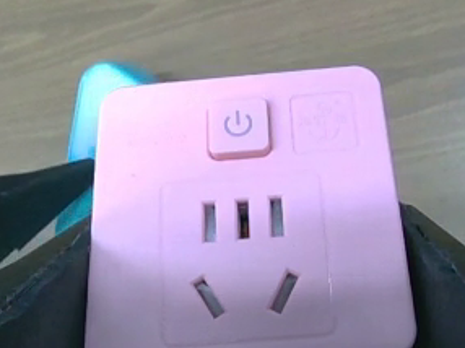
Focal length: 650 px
Prompt: If the small button seen at (238,124) marks the destination, how far should the pink square plastic plug-in adapter seen at (249,267) travel left/right, up/down and forward/back as the camera sees it?
A. 3 mm left / 26 mm down / 8 mm forward
B. 3 mm left / 26 mm up / 8 mm forward
Response: B. 3 mm left / 26 mm up / 8 mm forward

Prompt: In the robot's view, is the small button seen at (238,124) narrower than 30 mm?
A. Yes
B. No
Response: A. Yes

